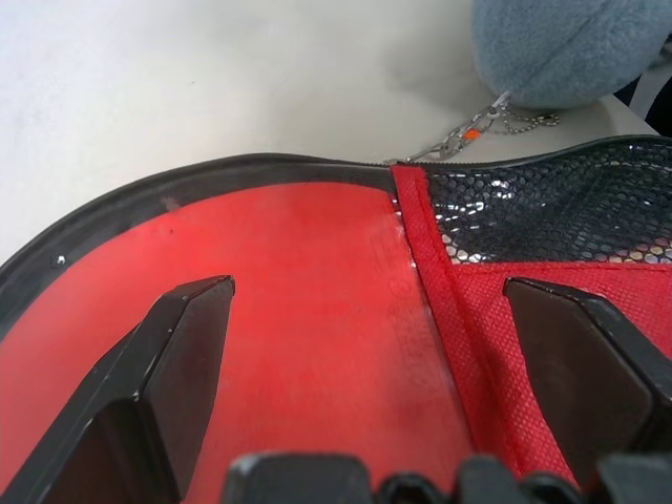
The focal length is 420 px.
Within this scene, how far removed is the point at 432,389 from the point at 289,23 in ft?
0.770

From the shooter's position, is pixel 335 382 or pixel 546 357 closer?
pixel 546 357

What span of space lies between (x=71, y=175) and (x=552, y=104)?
0.221m

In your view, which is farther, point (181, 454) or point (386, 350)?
point (386, 350)

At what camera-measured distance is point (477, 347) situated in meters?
0.114

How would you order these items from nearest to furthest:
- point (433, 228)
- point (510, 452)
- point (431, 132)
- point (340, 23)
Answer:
1. point (510, 452)
2. point (433, 228)
3. point (431, 132)
4. point (340, 23)

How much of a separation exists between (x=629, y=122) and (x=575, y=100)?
1.34 inches

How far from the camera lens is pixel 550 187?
14.5 cm

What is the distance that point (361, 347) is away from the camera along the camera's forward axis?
0.121m

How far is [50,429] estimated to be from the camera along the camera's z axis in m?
0.055

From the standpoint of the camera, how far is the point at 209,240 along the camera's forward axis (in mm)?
139

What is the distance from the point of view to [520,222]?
0.140 metres

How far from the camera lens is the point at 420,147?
18.6cm

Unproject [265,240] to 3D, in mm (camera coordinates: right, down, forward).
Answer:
(-25, -5, 144)

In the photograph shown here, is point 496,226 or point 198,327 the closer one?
point 198,327

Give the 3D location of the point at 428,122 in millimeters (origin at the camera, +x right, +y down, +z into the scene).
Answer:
(43, -63, 194)

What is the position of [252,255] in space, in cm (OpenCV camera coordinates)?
(-2.9, 0.0, 14.1)

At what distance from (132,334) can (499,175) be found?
12.7cm

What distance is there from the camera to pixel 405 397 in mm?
112

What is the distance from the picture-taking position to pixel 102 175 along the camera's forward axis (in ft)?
0.642

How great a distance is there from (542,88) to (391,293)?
0.355 ft

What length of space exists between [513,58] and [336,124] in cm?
8.2

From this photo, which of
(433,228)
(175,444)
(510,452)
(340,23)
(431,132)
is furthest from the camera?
(340,23)
